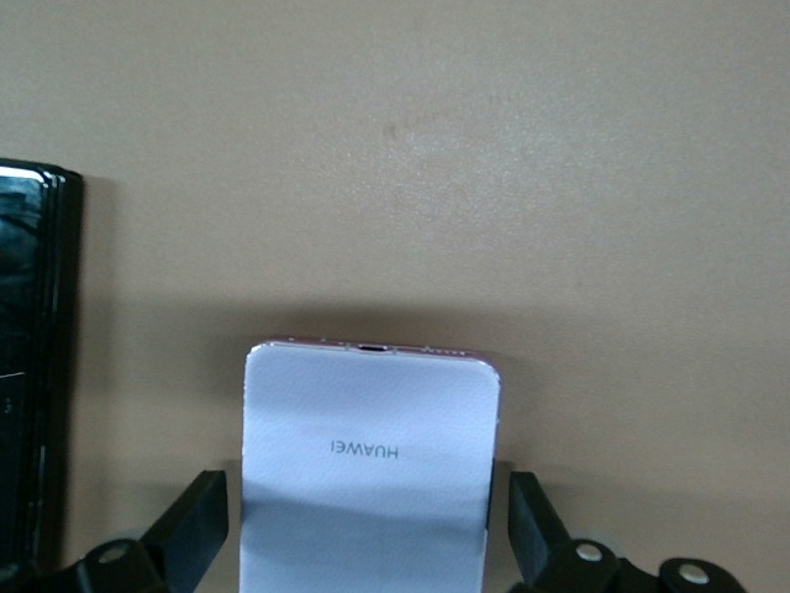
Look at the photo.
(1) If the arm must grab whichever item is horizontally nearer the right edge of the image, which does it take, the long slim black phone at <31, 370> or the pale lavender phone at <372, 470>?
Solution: The pale lavender phone.
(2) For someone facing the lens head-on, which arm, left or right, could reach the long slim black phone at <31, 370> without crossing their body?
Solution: Right.
